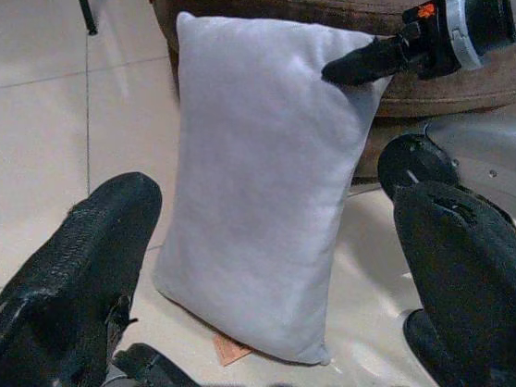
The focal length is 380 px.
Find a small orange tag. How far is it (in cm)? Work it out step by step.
Location: (230, 350)
Edges: (225, 336), (237, 359)
Apparent span = √((237 - 225)² + (359 - 336)²) = 26 px
Real span ≈ 3.4 cm
Distance from the camera = focal length × real span / apparent span = 380 × 3.4 / 26 = 49.7 cm
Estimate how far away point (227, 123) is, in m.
0.42
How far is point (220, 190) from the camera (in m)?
0.45
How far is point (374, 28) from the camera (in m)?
0.43
